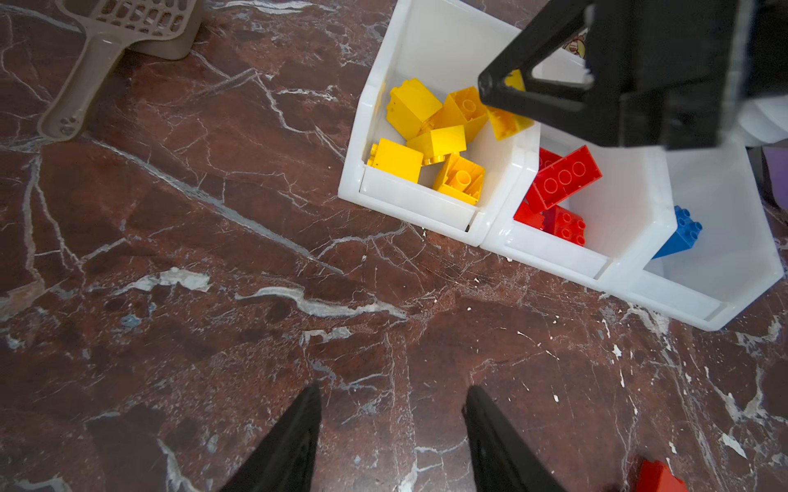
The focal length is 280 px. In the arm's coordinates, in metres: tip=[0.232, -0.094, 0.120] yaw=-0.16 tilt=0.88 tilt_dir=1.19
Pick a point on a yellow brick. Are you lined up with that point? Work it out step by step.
Yellow brick: at (439, 142)
Spot straight below the gripper: (350, 380)
Error right in the picture ≈ 0.055 m
Error up in the picture ≈ 0.166 m
Picture right, in the arm's axes = (cos(yaw), sin(yaw)) = (cos(-0.16), sin(-0.16)) = (0.987, -0.159)
Picture up, in the arm's axes = (-sin(yaw), cos(yaw)) = (0.159, 0.987)
Move = error right * picture right + error up * picture up = 0.055 * (0.987, -0.159) + 0.166 * (0.159, 0.987) = (0.081, 0.155) m
New position = tip + move = (0.232, -0.094) + (0.081, 0.155) = (0.313, 0.061) m
Length of the move = sqrt(0.081^2 + 0.155^2) = 0.175 m
Lined up (within 0.02 m)? 0.175 >= 0.02, so no
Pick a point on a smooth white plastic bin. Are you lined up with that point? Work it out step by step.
Smooth white plastic bin: at (444, 39)
Spot straight below the gripper: (350, 380)
Error right in the picture ≈ 0.065 m
Error up in the picture ≈ 0.275 m
Picture right, in the arm's axes = (cos(yaw), sin(yaw)) = (cos(-0.16), sin(-0.16)) = (0.987, -0.159)
Picture up, in the arm's axes = (-sin(yaw), cos(yaw)) = (0.159, 0.987)
Move = error right * picture right + error up * picture up = 0.065 * (0.987, -0.159) + 0.275 * (0.159, 0.987) = (0.108, 0.261) m
New position = tip + move = (0.232, -0.094) + (0.108, 0.261) = (0.340, 0.167) m
Length of the move = sqrt(0.108^2 + 0.261^2) = 0.282 m
Lined up (within 0.02 m)? 0.282 >= 0.02, so no
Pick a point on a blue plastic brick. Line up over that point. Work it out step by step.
Blue plastic brick: at (682, 240)
Spot straight below the gripper: (350, 380)
Error right in the picture ≈ 0.309 m
Error up in the picture ≈ 0.115 m
Picture right, in the arm's axes = (cos(yaw), sin(yaw)) = (cos(-0.16), sin(-0.16)) = (0.987, -0.159)
Picture up, in the arm's axes = (-sin(yaw), cos(yaw)) = (0.159, 0.987)
Move = error right * picture right + error up * picture up = 0.309 * (0.987, -0.159) + 0.115 * (0.159, 0.987) = (0.323, 0.064) m
New position = tip + move = (0.232, -0.094) + (0.323, 0.064) = (0.555, -0.030) m
Length of the move = sqrt(0.323^2 + 0.064^2) = 0.329 m
Lined up before moving (within 0.02 m)? 0.329 >= 0.02, so no
